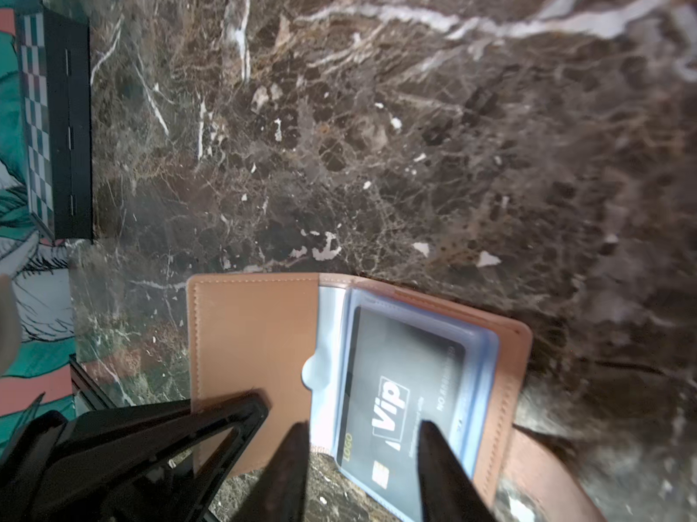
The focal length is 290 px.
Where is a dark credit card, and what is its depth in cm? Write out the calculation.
Pixel: (406, 363)
Edge pixels: (380, 495), (411, 326)
Size in the image = sqrt((411 - 380)^2 + (495 - 326)^2) = 172 px
Actual size ≈ 8.5 cm
Distance = focal length * actual size / size in the image = 290 * 8.5 / 172 = 14.3 cm
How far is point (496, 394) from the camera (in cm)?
11.6
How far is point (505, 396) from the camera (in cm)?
11.5
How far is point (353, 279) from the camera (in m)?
0.154
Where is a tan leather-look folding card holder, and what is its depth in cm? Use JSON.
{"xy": [266, 329], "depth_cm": 14.7}
